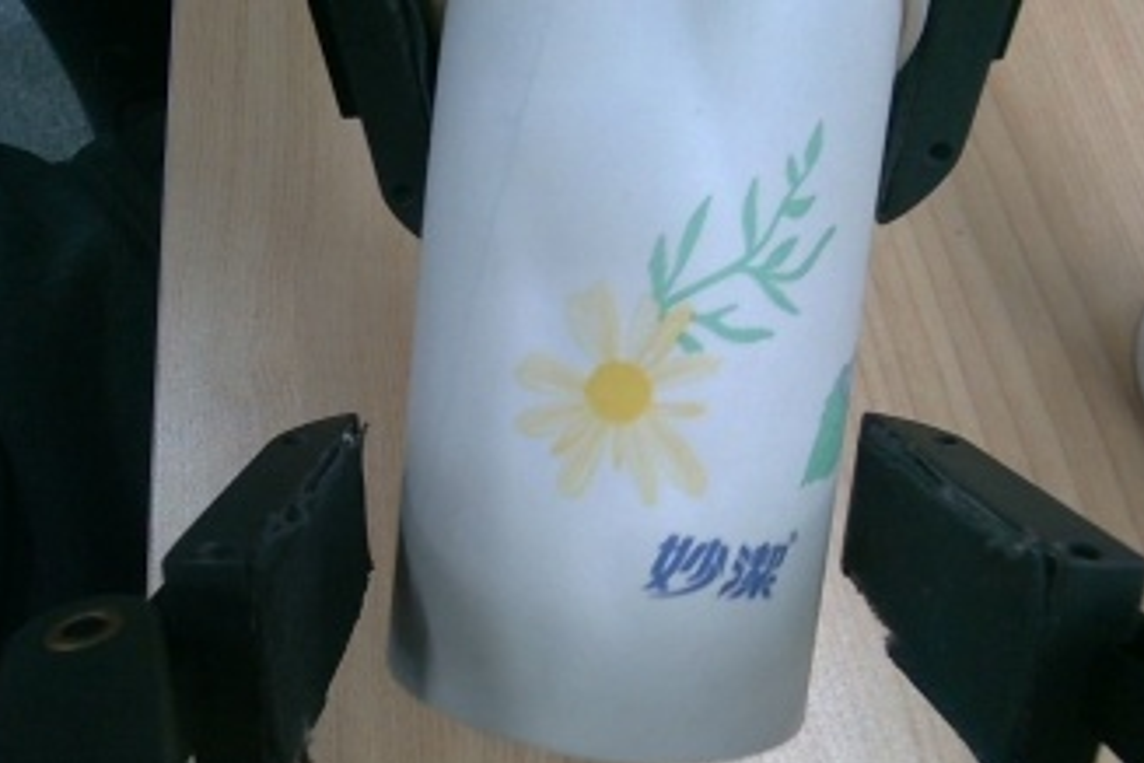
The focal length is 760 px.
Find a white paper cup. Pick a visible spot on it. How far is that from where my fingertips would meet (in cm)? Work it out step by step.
Where the fingertips would meet: pixel (601, 463), depth ≈ 11.2 cm
White paper cup: pixel (659, 159), depth ≈ 7.0 cm
Ahead = object depth − fingertip depth = 7.0 − 11.2 = -4.2 cm
Right of the fingertips ≈ 0.2 cm
Down from the fingertips ≈ -3.1 cm
Straight-line distance = √(ahead² + right² + down²) = √((-4.2)² + 0.2² + (-3.1)²) = 5.2 cm
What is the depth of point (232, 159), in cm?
19.9
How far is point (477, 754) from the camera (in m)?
0.153
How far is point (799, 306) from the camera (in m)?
0.074
